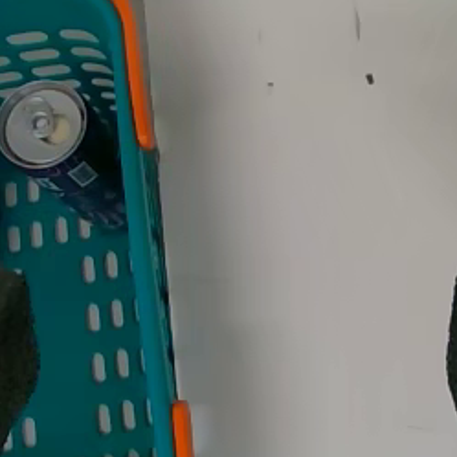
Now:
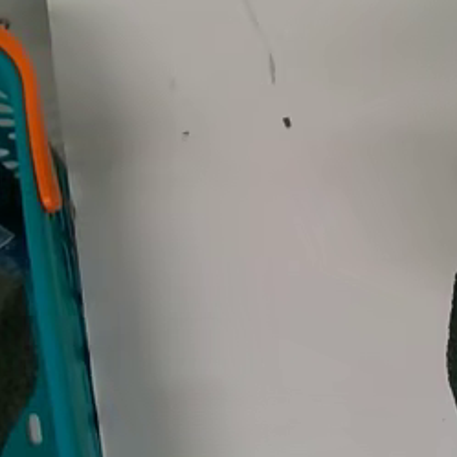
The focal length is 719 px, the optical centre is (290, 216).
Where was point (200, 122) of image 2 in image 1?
[285, 74]
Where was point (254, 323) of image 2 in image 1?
[329, 272]
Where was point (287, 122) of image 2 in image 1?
[369, 79]
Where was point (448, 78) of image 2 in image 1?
out of view
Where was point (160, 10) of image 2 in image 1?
out of view
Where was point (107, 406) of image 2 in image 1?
[183, 342]
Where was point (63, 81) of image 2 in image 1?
[152, 28]
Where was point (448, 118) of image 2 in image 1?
out of view
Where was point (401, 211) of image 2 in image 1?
out of view
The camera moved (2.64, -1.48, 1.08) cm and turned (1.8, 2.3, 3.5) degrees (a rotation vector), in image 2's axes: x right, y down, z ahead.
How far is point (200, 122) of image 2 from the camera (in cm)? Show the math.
In image 1: (285, 74)
Lens distortion: small
Corrected for the turn = (285, 74) rotated by (-1.8, -2.3, -3.5) degrees = (248, 99)
Parallax in x = 248 − 200 = 48 px
Pixels from centre = 248 − 290 = -42 px
Depth = (focal length × move right − pixels from centre × move ahead) ÷ parallax = (719 × 2.64 − (-42) × 1.08) ÷ 48 = (1898.16 − (-45.36)) ÷ 48 = 1943.52 ÷ 48 = 40.5 cm
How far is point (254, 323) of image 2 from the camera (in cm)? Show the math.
In image 1: (329, 272)
Lens distortion: small
Corrected for the turn = (329, 272) rotated by (-1.8, -2.3, -3.5) degrees = (304, 293)
Parallax in x = 304 − 254 = 50 px
Pixels from centre = 304 − 290 = 14 px
Depth = (focal length × move right − pixels from centre × move ahead) ÷ parallax = (719 × 2.64 − 14 × 1.08) ÷ 50 = (1898.16 − 15.12) ÷ 50 = 1883.04 ÷ 50 = 37.7 cm
